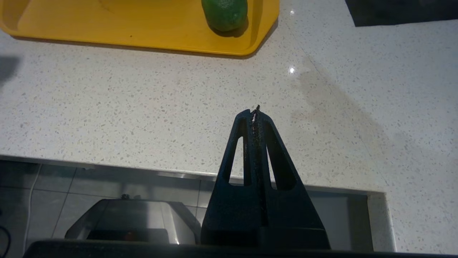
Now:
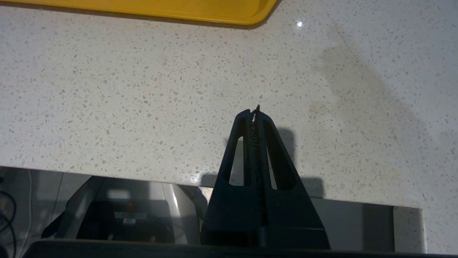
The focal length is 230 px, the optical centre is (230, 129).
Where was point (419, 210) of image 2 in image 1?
[384, 193]
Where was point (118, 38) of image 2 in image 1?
[143, 65]
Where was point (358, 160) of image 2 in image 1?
[331, 154]
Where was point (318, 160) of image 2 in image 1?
[299, 154]
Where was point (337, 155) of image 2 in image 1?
[314, 150]
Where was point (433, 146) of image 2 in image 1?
[390, 143]
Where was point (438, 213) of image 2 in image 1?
[399, 195]
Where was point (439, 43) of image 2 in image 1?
[387, 68]
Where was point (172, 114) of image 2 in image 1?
[184, 119]
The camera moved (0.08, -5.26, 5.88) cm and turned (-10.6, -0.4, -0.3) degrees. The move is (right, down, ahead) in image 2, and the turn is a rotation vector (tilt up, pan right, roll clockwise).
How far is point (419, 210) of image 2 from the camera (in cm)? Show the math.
In image 1: (384, 193)
Lens distortion: small
With the camera's turn undone = (384, 193) rotated by (10.6, 0.4, 0.3) degrees = (381, 150)
Parallax in y = 150 − 210 = -60 px
Pixels from centre = 150 − 129 = 21 px
Depth = (focal length × move down − pixels from centre × move ahead) / parallax = (230 × (-5.26) − 21 × 5.88) / (-60) = (-1209.8 − 123.48) / (-60) = -1333.28 / (-60) = 22.2 cm
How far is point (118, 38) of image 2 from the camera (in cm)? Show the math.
In image 1: (143, 65)
Lens distortion: small
With the camera's turn undone = (143, 65) rotated by (10.6, 0.4, 0.3) degrees = (139, 16)
Parallax in y = 16 − 38 = -22 px
Pixels from centre = 16 − 129 = -113 px
Depth = (focal length × move down − pixels from centre × move ahead) / parallax = (230 × (-5.26) − (-113) × 5.88) / (-22) = (-1209.8 − (-664.44)) / (-22) = -545.36 / (-22) = 24.8 cm
